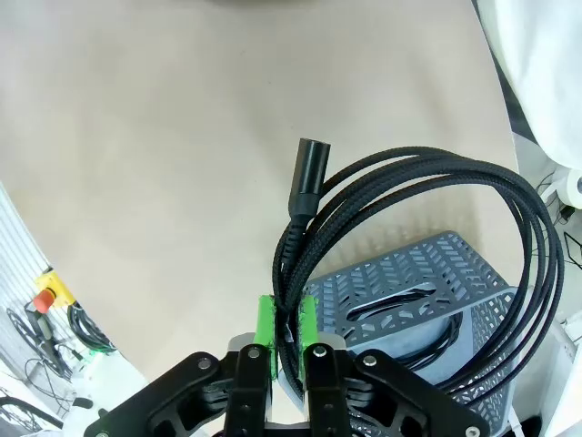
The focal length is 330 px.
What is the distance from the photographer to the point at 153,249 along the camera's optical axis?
35.7cm

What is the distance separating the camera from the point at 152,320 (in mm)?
406

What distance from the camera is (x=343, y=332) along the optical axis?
0.864 ft

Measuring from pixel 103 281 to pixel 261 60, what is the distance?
334mm

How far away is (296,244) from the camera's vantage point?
0.134m

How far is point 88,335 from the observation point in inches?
23.89

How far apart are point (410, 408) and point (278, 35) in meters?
0.286

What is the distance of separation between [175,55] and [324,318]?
0.281 m

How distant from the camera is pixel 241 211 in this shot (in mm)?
332

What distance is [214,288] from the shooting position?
376 millimetres

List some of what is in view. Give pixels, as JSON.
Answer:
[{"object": "braided black coiled cable", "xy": [364, 203]}]

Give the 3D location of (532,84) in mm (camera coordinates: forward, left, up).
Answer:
(218, -217, 125)

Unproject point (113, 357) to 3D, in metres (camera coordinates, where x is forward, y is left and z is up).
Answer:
(0.624, 0.397, -0.299)

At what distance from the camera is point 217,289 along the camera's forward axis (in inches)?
14.82

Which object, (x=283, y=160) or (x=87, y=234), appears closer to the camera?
(x=283, y=160)

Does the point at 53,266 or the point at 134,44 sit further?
the point at 53,266

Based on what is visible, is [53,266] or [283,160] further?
[53,266]

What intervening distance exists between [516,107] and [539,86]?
0.057 meters
